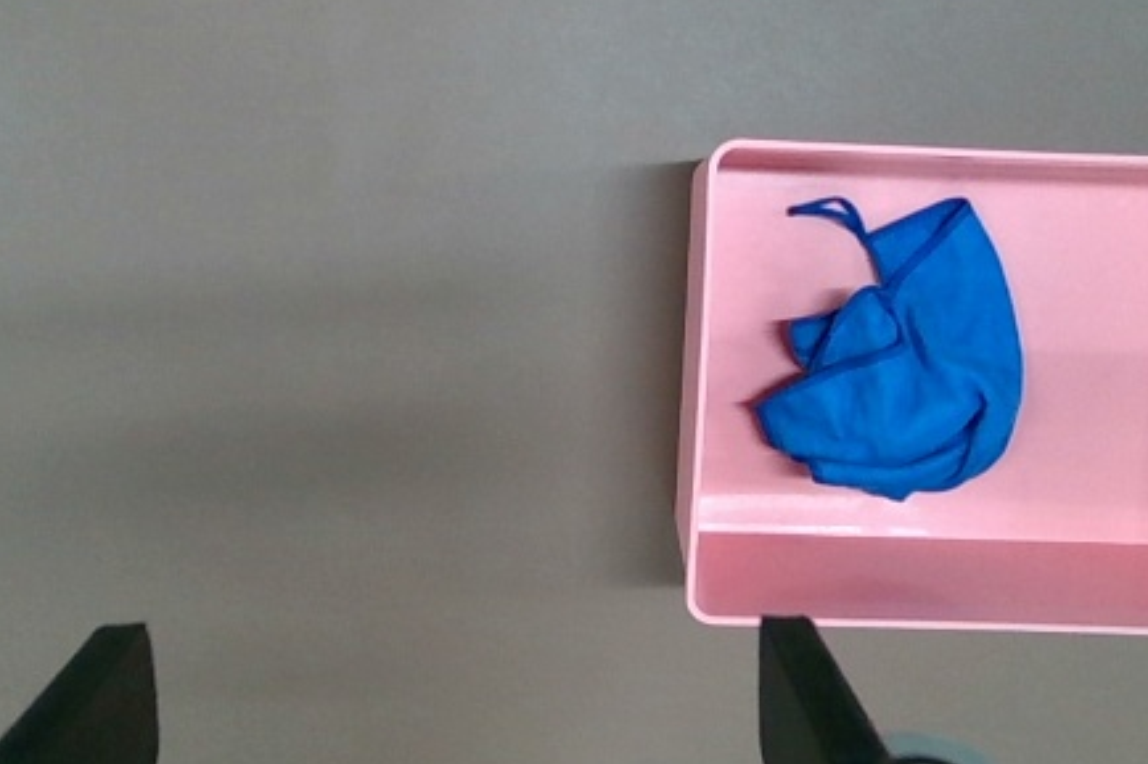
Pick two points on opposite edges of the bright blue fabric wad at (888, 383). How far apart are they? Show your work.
Real size ≈ 15.6 cm
Edges: (888, 223), (888, 498)
Apparent size = 498 − 223 = 275 px
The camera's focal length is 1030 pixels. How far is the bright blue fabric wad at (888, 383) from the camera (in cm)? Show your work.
Distance = focal length × real size / apparent size = 1030 × 15.6 / 275 = 58.4 cm
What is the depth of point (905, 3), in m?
0.582
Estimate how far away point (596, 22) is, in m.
0.583
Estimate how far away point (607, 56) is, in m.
0.585
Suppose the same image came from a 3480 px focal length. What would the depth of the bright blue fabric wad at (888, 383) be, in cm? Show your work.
Distance = focal length × real size / apparent size = 3480 × 15.6 / 275 = 197.4 cm
